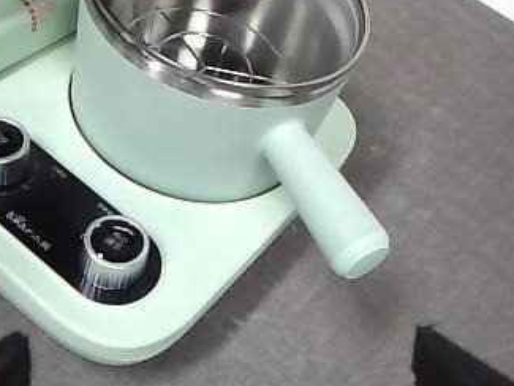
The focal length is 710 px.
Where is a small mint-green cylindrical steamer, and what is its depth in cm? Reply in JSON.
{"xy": [206, 78], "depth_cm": 33.5}
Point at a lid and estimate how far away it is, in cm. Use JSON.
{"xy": [269, 41], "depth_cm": 43.7}
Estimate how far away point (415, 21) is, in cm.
67.2
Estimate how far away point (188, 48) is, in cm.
44.2
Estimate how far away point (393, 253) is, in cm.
48.9
